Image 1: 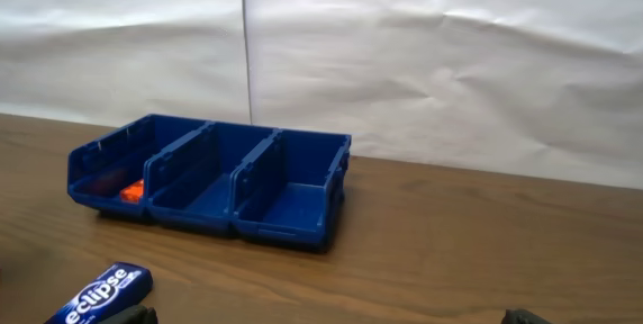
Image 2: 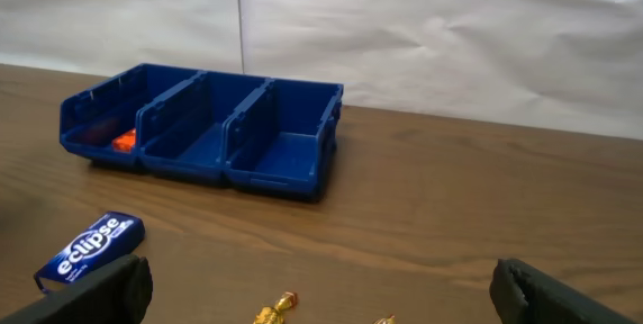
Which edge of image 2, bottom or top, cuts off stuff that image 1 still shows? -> top
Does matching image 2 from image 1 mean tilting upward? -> no
